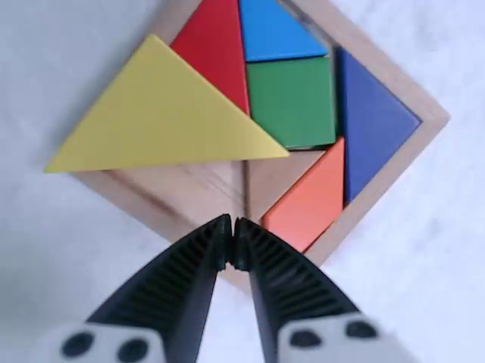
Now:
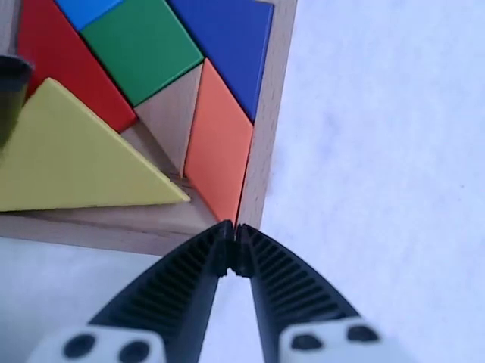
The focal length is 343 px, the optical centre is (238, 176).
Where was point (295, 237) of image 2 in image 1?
hidden
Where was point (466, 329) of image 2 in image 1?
out of view
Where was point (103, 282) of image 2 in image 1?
hidden
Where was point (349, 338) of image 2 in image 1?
on the gripper
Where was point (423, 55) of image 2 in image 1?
out of view
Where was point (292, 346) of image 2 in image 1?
on the gripper
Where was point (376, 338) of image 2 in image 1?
on the gripper
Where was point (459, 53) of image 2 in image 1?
out of view
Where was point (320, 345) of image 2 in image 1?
on the gripper
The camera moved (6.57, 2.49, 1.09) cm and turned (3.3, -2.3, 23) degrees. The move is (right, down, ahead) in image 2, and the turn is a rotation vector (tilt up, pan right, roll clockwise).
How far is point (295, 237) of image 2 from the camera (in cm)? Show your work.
Same point in image 1: hidden, so can't triangulate
Depth by eye ≈ 16.9 cm
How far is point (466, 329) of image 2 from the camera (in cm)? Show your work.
Same point in image 1: out of view, so can't triangulate
Depth by eye ≈ 18.1 cm
